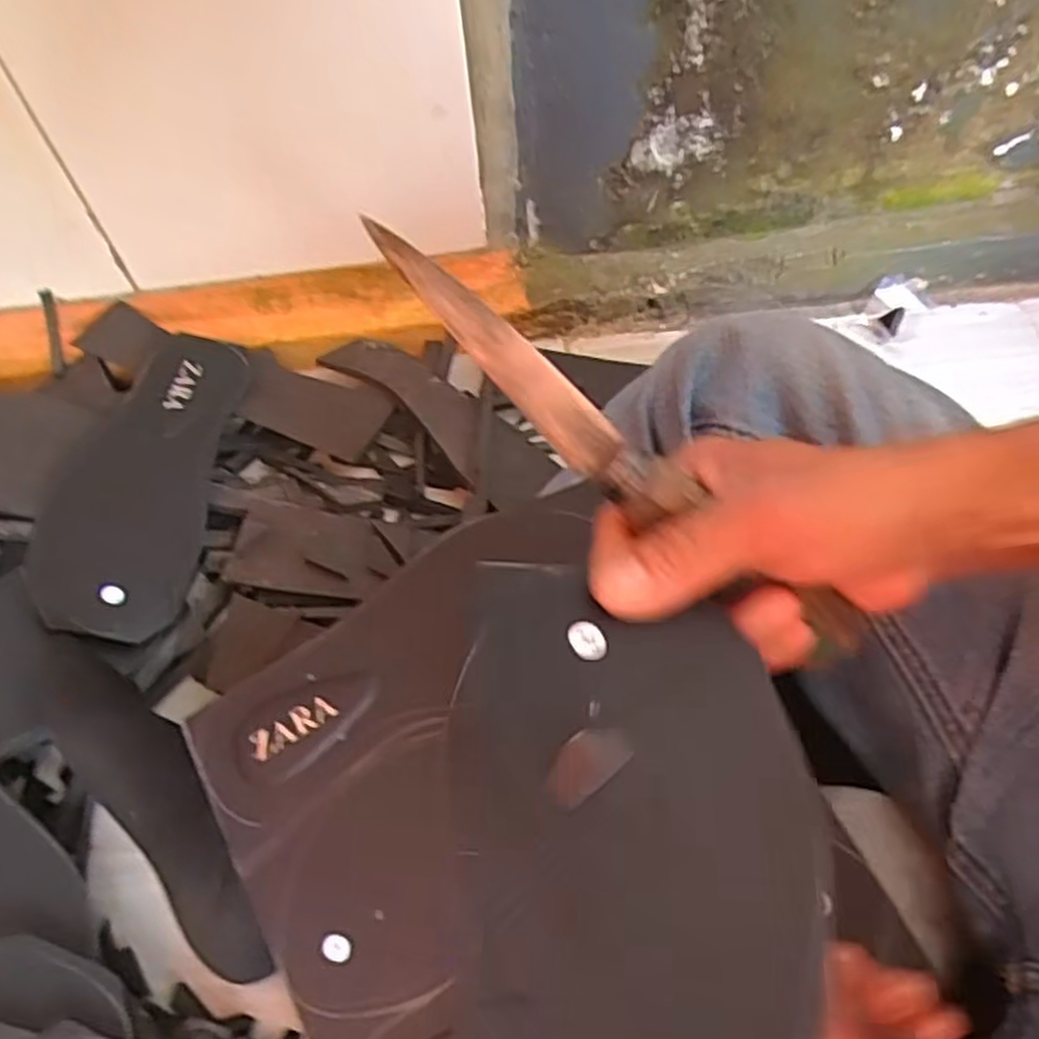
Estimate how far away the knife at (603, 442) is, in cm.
26.3
